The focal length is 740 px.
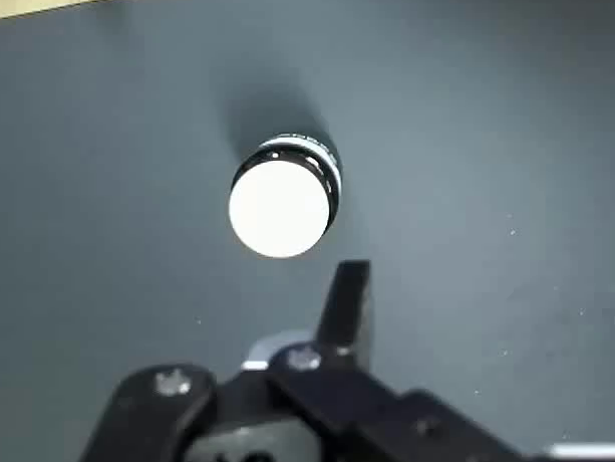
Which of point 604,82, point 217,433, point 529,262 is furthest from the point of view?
point 529,262

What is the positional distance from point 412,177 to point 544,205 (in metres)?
0.10

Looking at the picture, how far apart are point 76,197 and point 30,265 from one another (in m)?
0.06

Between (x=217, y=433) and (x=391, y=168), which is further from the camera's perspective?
(x=391, y=168)

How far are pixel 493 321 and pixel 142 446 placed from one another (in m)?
0.48

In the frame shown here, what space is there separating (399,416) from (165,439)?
0.101 ft

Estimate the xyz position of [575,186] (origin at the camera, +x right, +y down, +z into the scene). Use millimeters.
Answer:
(196, -33, 516)

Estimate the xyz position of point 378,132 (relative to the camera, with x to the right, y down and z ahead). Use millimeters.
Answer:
(51, -70, 518)

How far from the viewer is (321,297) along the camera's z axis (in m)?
0.55

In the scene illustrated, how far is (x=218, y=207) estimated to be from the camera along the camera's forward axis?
0.54m

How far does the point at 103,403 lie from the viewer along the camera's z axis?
583 millimetres

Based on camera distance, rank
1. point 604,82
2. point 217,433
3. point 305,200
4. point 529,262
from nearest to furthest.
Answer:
point 217,433 < point 305,200 < point 604,82 < point 529,262

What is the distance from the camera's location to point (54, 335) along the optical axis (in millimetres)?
572

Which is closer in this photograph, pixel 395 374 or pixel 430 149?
pixel 430 149

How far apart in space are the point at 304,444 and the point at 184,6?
43.9 cm

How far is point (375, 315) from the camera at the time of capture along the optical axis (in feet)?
1.81

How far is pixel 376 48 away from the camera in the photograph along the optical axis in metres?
0.50

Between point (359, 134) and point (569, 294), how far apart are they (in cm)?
20.0

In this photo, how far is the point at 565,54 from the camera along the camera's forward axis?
493 mm

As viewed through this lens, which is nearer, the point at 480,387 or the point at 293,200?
the point at 293,200

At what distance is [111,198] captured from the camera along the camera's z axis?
21.39 inches

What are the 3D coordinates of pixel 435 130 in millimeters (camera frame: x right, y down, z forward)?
(91, -72, 514)

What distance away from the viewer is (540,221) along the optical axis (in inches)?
20.68
